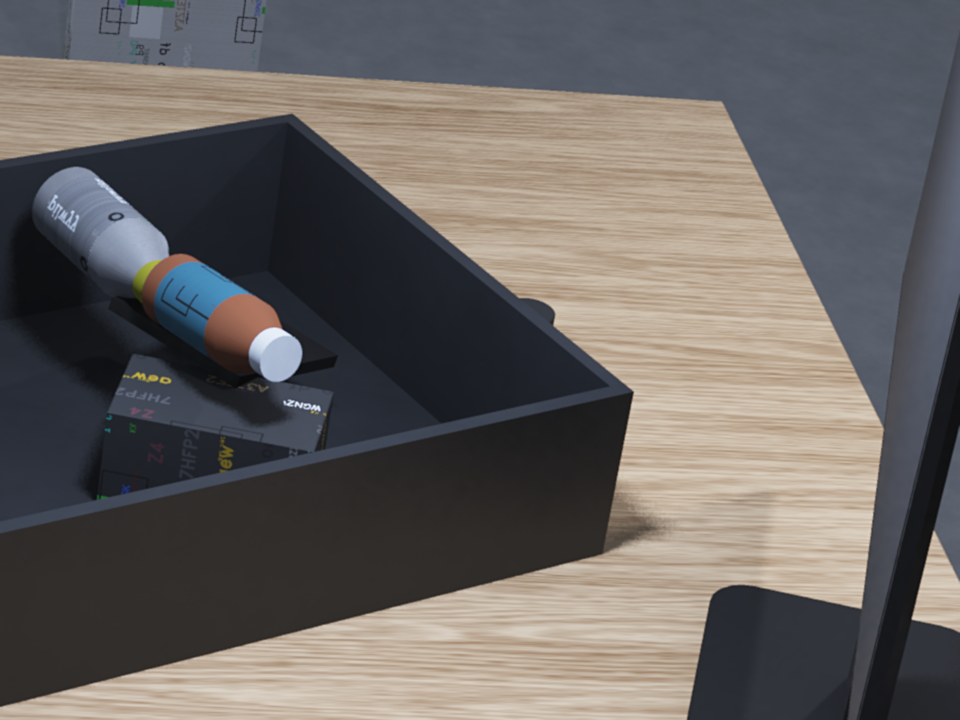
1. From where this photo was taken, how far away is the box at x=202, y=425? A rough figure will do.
7 feet.
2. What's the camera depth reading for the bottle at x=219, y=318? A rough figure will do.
7 feet.
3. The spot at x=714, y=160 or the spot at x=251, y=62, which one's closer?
The spot at x=714, y=160.
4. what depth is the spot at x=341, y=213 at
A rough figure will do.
8 feet.
